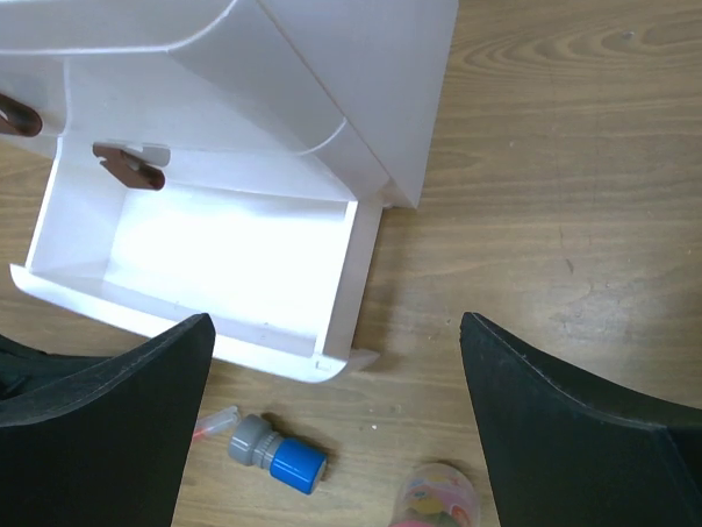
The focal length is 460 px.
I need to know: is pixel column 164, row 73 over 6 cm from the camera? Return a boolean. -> true
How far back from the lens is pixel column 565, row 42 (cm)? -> 30.8
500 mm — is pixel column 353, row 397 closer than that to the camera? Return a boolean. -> true
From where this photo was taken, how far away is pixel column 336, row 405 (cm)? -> 32.4
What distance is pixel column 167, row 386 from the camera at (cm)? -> 11.4
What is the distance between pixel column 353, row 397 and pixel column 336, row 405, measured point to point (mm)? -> 14
